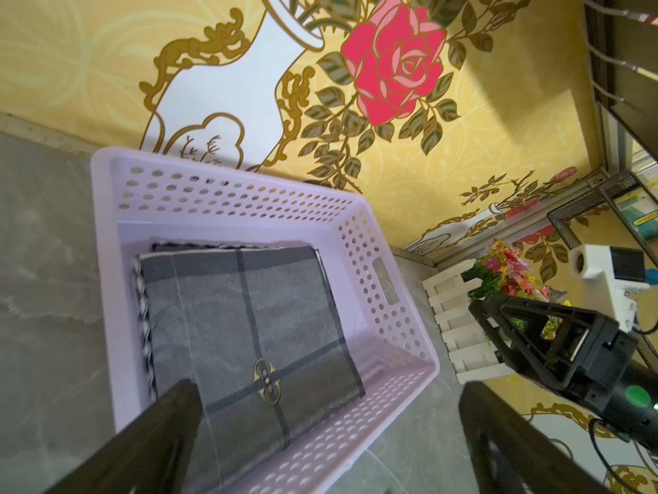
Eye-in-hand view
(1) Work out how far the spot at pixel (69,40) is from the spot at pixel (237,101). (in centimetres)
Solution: 13 centimetres
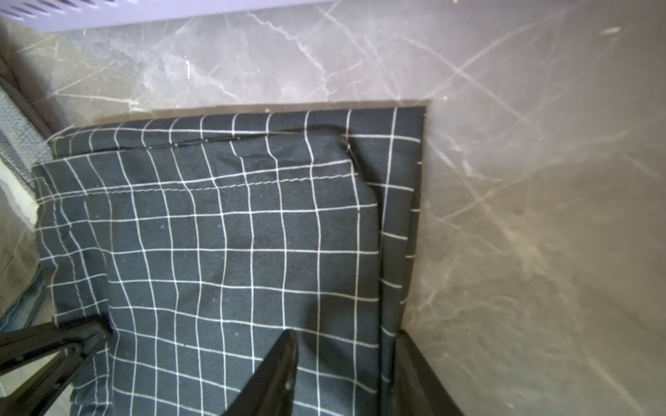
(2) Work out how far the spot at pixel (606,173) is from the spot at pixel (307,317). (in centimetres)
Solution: 12 centimetres
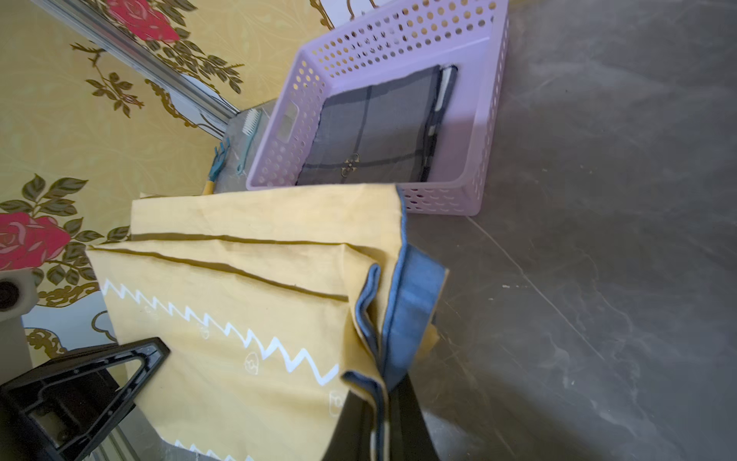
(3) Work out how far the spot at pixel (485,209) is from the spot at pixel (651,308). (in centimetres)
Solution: 14 centimetres
